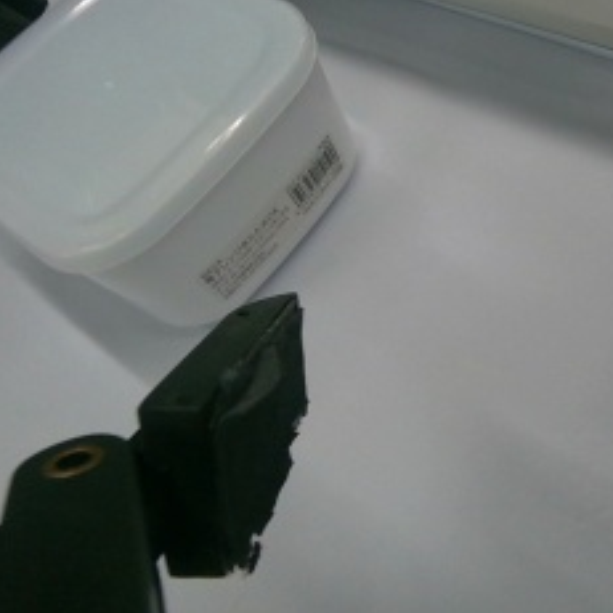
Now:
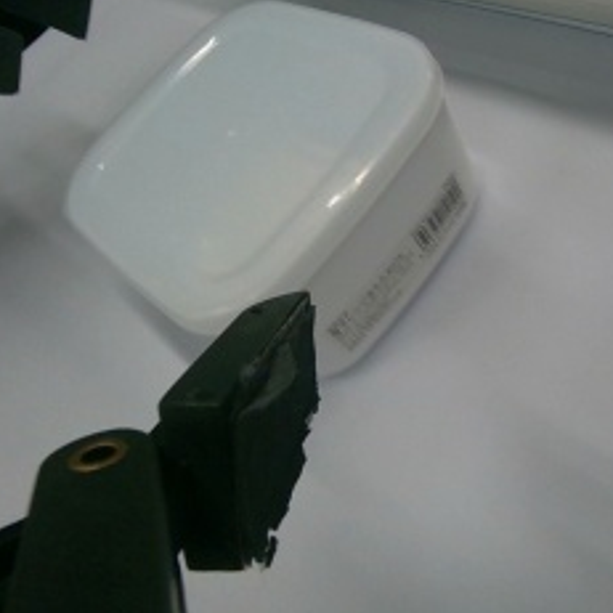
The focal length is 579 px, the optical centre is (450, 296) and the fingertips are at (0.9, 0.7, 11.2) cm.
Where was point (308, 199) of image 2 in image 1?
[179, 149]
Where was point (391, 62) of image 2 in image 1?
[267, 23]
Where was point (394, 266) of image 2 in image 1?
[268, 220]
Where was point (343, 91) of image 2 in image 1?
[221, 49]
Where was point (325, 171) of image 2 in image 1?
[197, 124]
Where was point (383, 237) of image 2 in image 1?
[257, 189]
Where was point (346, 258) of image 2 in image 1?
[218, 206]
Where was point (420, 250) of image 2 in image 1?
[296, 207]
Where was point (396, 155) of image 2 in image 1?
[270, 109]
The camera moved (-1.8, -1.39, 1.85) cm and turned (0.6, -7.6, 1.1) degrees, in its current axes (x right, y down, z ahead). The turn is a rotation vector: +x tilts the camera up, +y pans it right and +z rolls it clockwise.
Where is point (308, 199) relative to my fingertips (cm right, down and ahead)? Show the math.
In image 1: (179, 149)
Lens distortion: small
Without the rotation = (179, 149) rotated by (-0.6, 7.6, -1.1) degrees = (266, 167)
Shift in x = 266 − 308 = -42 px
Pixels from centre = 266 − 450 = -184 px
Depth = (focal length × move right − pixels from centre × move ahead) / shift = (579 × (-1.8) − (-184) × 1.85) / (-42) = (-1042.2 − (-340.4)) / (-42) = -701.8 / (-42) = 16.7 cm
Right of the camera = (x − centre x) × depth / focal length = (308 − 450) × 16.7 / 579 = -4.1 cm
Down from the camera = (y − centre y) × depth / focal length = (199 − 296) × 16.7 / 579 = -2.8 cm
From the fingertips = (right, down, depth) − fingertips = (-4.1, -2.8, 16.7) − (0.9, 0.7, 11.2) = (-5.0, -3.5, 5.5) cm
Between the fingers? no
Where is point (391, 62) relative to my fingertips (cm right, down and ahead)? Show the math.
In image 1: (267, 23)
Lens distortion: small
Without the rotation = (267, 23) rotated by (-0.6, 7.6, -1.1) degrees = (344, 42)
Shift in x = 344 − 391 = -47 px
Pixels from centre = 344 − 450 = -106 px
Depth = (focal length × move right − pixels from centre × move ahead) / shift = (579 × (-1.8) − (-106) × 1.85) / (-47) = (-1042.2 − (-196.1)) / (-47) = -846.1 / (-47) = 18.0 cm
Right of the camera = (x − centre x) × depth / focal length = (391 − 450) × 18.0 / 579 = -1.8 cm
Down from the camera = (y − centre y) × depth / focal length = (62 − 296) × 18.0 / 579 = -7.3 cm
From the fingertips = (right, down, depth) − fingertips = (-1.8, -7.3, 18.0) − (0.9, 0.7, 11.2) = (-2.7, -8.0, 6.8) cm
Between the fingers? no
